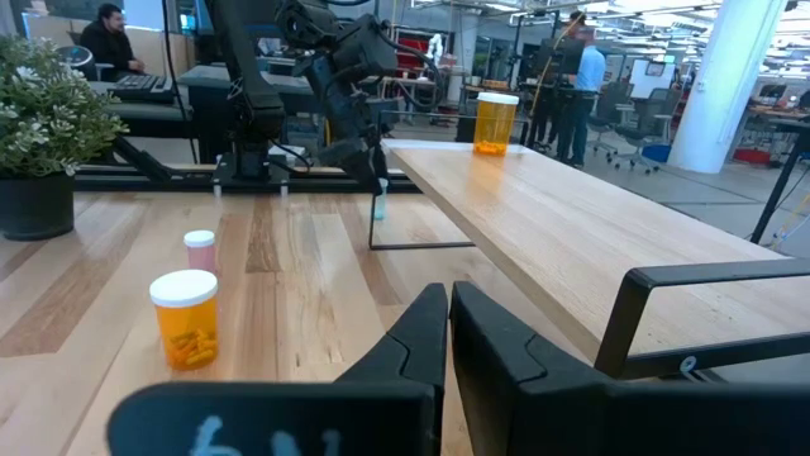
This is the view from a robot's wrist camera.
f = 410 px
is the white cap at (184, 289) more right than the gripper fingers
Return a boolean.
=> False
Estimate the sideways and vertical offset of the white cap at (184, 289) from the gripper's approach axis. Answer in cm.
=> Left: 17.5 cm and down: 9.0 cm.
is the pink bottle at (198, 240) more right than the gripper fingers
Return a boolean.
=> False
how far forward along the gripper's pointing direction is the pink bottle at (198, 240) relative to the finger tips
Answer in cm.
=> Approx. 26.7 cm.
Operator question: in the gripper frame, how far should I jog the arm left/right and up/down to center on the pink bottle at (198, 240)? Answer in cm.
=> Left: 21.2 cm and down: 9.0 cm.
